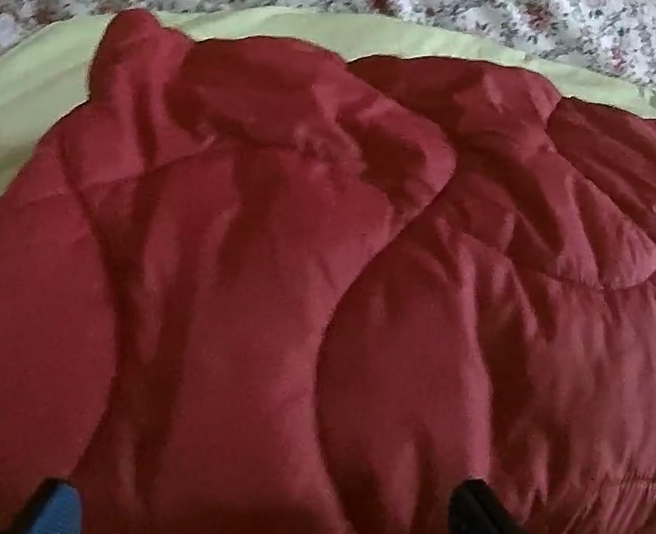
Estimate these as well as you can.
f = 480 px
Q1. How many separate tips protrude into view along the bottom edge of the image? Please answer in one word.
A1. Two

Q2. I need to know: is the point at 468,275 nearer the camera than the point at 470,50 is? Write 1 for yes and 0 for no.
A2. 1

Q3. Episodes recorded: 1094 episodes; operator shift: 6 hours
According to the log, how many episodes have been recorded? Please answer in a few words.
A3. 1094 episodes

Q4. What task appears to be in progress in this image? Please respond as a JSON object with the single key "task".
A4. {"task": "handling or arranging a red quilted padded item"}

Q5. Could you estimate how far the dark red quilted padded garment at 348,324 is from the camera (centimeters)? Tell me briefly.
A5. Close to 14.3 cm.

Q6. Let me know the depth of the point at 357,336. [centimeters] Tell me briefly.
A6. 14.1 cm, roughly.

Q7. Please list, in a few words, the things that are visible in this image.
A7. Red quilted item, light green fabric, floral fabric, gripper tips

